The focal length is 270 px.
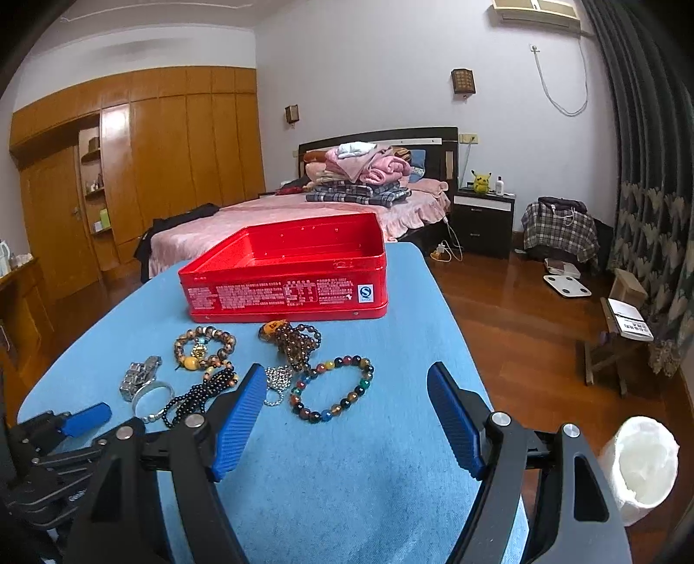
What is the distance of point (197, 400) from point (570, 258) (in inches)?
89.89

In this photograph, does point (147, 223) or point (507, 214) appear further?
point (147, 223)

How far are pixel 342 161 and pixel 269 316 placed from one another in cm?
133.9

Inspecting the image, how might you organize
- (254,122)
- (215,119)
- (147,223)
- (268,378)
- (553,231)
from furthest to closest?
(254,122) → (215,119) → (147,223) → (553,231) → (268,378)

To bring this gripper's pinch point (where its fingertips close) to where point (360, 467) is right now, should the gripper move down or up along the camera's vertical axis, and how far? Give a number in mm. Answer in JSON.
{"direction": "down", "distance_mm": 65}

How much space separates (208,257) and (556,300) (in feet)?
5.344

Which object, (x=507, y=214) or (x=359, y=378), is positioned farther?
(x=507, y=214)

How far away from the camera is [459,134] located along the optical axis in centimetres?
185.6

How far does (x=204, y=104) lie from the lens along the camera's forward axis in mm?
2402

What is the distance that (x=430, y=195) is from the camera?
1.816 metres

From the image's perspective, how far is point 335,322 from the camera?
0.911ft

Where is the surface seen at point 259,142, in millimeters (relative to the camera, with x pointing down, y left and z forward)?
(-2252, 1283, 3308)

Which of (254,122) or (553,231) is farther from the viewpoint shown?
(254,122)

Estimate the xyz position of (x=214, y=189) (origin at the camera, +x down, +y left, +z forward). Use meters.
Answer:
(-1.406, 1.739, 3.007)

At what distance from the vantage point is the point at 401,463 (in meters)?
0.133

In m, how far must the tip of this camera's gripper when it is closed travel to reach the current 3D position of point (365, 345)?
0.113

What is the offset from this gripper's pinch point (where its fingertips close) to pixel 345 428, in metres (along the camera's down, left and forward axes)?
(0.051, 0.002, 0.032)

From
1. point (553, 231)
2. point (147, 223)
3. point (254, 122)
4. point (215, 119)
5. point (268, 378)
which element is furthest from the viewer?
point (254, 122)

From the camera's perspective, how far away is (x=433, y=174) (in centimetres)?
211.1

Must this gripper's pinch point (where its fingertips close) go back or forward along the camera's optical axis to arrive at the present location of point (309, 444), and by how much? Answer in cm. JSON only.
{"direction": "forward", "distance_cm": 2.1}

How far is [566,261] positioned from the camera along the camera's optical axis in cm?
151.8

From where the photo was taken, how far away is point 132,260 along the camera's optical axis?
91.86 inches

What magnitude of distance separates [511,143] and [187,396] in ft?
8.095

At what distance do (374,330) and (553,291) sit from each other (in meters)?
1.588

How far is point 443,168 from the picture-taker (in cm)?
203.9

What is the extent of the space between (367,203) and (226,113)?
9.674ft

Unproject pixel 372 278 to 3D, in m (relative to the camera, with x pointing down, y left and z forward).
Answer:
(-0.017, -0.025, 0.256)
